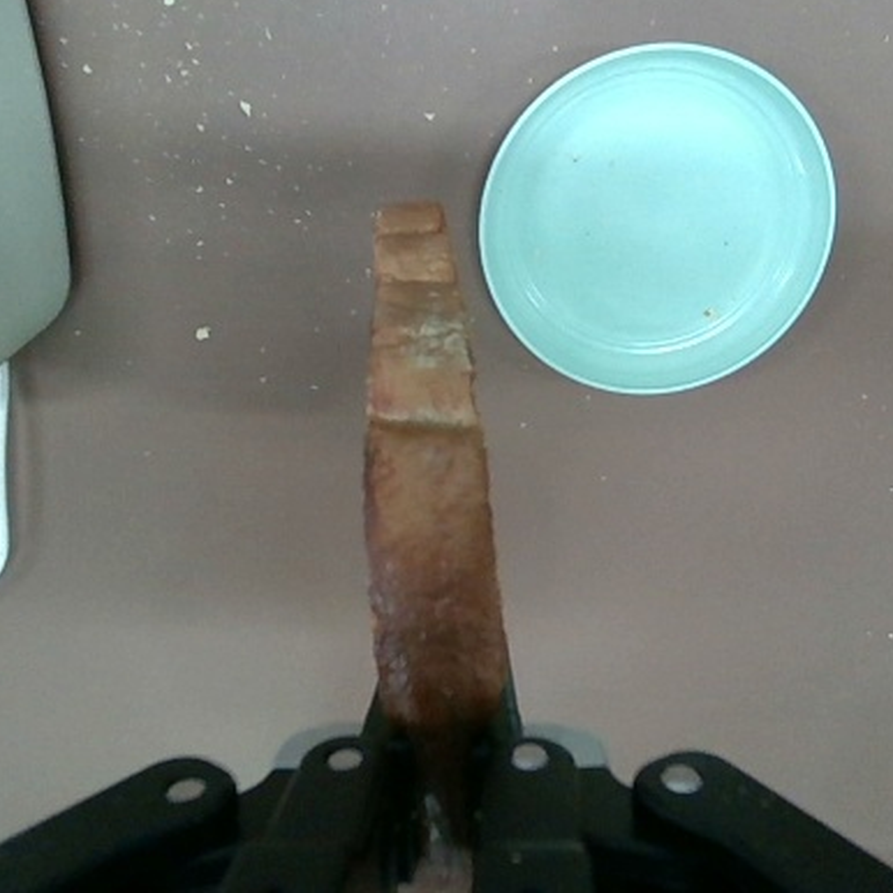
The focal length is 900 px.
<question>How wide must the gripper open to fit around the blue plate at (655, 211)? Use cm.</question>
<answer>20</answer>
<question>Actual length of the brown slice at (431, 540), please. Use cm.</question>
<answer>10</answer>
<question>Now determine: the brown slice at (431, 540) or the blue plate at (655, 211), which is farther from the camera?</question>
<answer>blue plate</answer>
